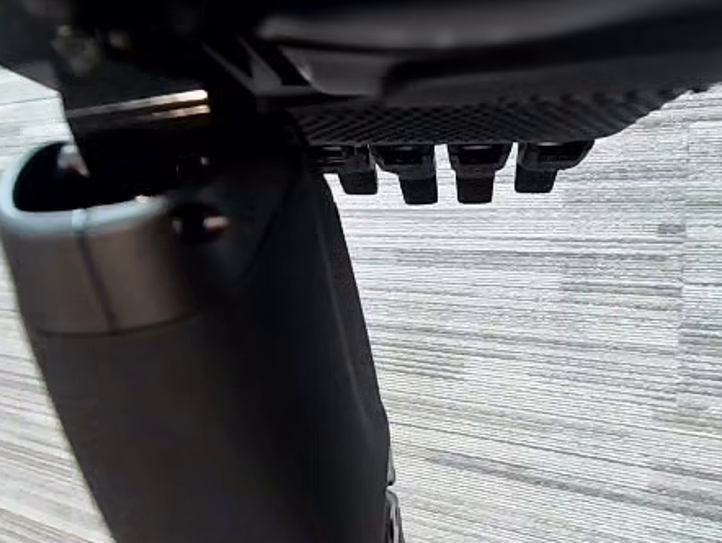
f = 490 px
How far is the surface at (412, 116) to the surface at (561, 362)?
~56.9 cm

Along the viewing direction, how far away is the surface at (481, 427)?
~60.0 cm

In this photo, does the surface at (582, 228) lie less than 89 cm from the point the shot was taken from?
yes

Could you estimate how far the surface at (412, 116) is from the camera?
~6.7 cm

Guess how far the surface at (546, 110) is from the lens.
~6.5 cm

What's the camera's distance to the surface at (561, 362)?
~56.9 cm

